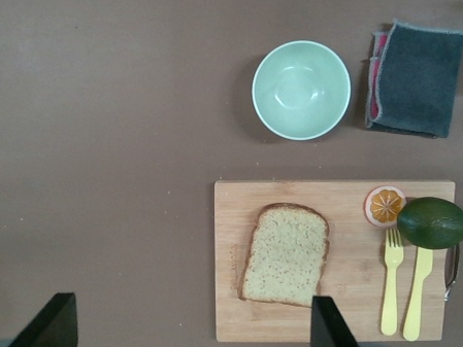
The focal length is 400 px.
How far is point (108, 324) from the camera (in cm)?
59.1
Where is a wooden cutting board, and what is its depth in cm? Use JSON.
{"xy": [353, 276], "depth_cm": 56.4}
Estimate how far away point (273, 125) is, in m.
0.509
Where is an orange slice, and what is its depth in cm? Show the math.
Position in the image: (383, 204)
Opposite edges: (374, 223), (392, 186)
Size in pixels = √((392 − 374)² + (223 − 186)²) = 41 px
True size ≈ 5.6 cm
Depth = focal length × true size / size in pixels = 400 × 5.6 / 41 = 54.6 cm
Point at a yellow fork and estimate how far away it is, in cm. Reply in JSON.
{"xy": [394, 250], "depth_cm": 54.6}
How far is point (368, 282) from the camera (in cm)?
56.4
